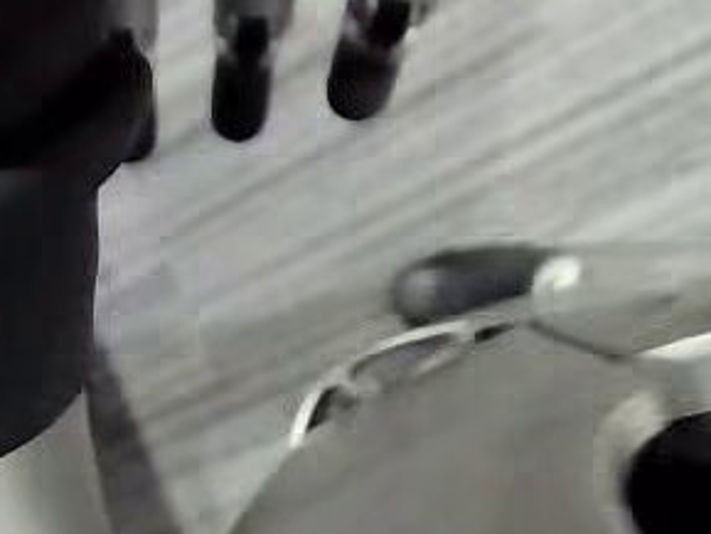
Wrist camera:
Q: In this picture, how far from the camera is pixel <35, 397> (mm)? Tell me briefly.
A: About 67 millimeters from the camera.
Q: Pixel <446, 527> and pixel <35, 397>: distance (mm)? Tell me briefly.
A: Straight line: 88 millimeters.
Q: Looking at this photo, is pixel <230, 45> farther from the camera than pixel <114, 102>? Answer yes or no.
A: Yes.
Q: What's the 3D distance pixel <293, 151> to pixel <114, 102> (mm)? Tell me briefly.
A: Somewhere around 568 millimeters.
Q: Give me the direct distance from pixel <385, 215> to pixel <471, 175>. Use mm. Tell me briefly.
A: That's roughly 72 millimeters.
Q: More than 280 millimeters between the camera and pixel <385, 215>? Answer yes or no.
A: Yes.
